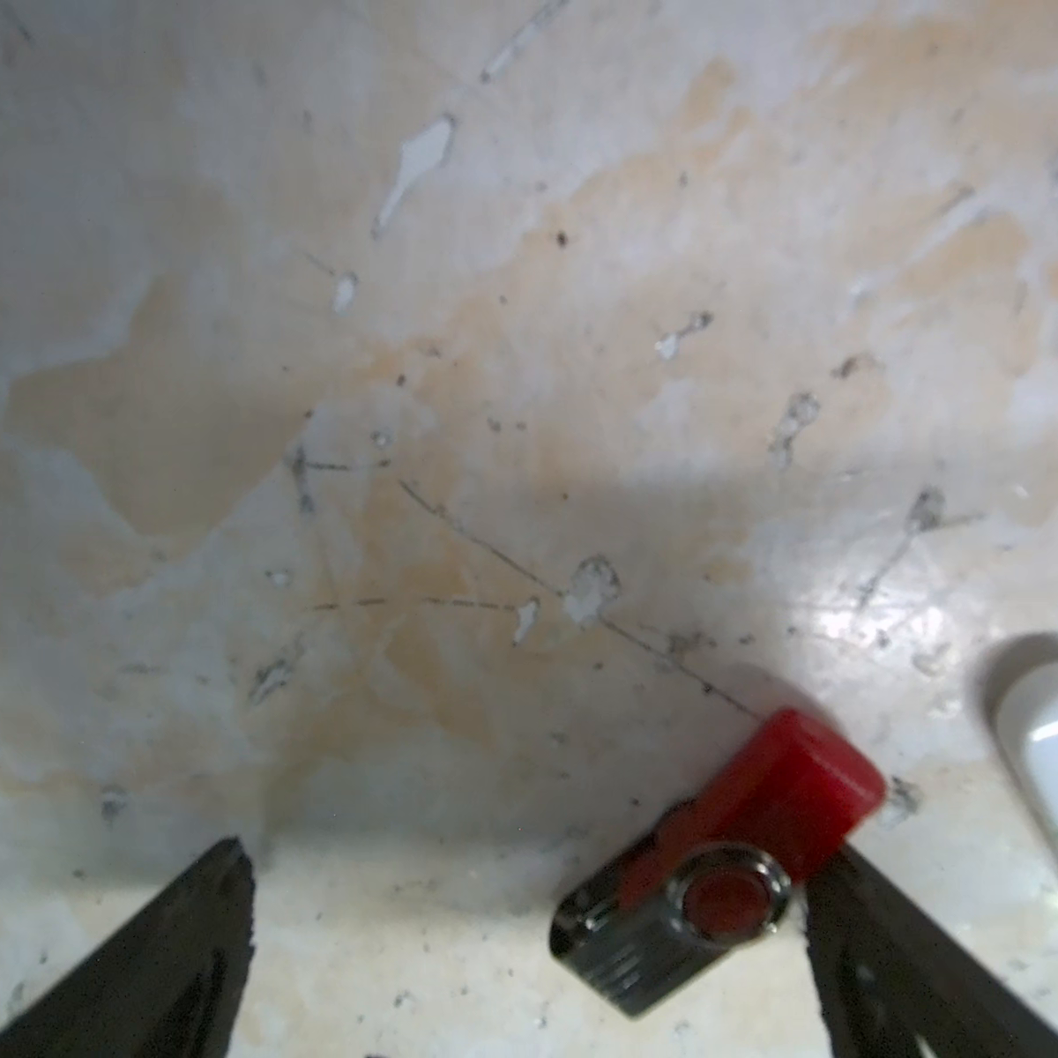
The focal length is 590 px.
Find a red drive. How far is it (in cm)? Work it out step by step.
Pixel: (693, 894)
Edges: (589, 983), (856, 749)
Span in the image = sqrt((856 - 589)^2 + (983 - 749)^2) = 355 px
Physical span: about 5.2 cm
Distance = focal length * physical span / span in the image = 590 * 5.2 / 355 = 8.6 cm
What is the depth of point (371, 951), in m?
0.105
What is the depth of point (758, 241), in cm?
7.2
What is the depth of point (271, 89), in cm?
7.0
